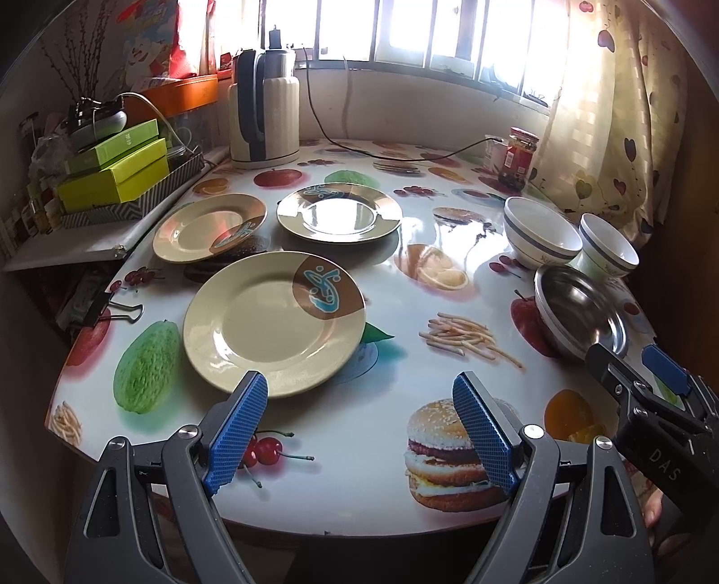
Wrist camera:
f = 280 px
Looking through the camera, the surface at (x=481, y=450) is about 7.7 centimeters away.
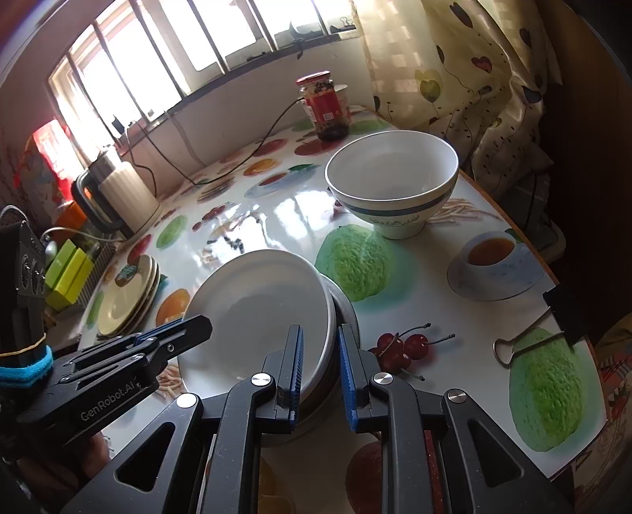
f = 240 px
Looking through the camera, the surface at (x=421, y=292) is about 17.7 centimeters away.
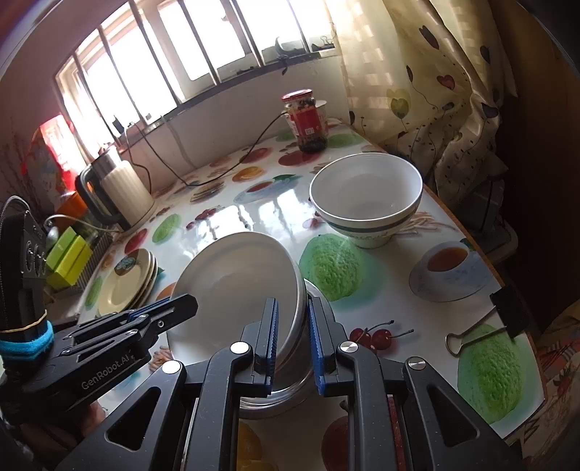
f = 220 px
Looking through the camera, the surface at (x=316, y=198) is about 21.6 centimeters away.
